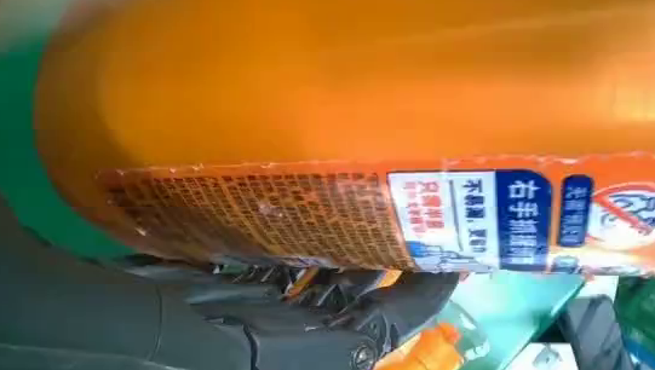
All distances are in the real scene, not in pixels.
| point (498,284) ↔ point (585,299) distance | 0.330 metres |
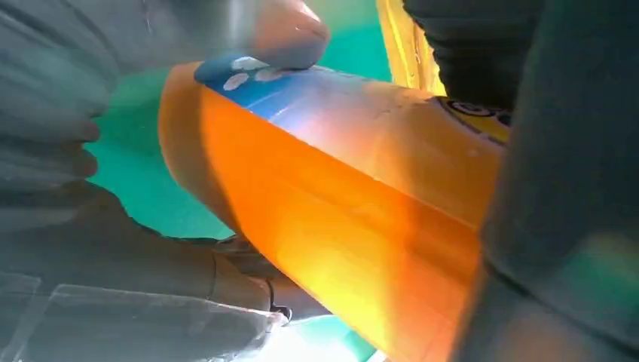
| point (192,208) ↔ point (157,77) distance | 0.099 metres |
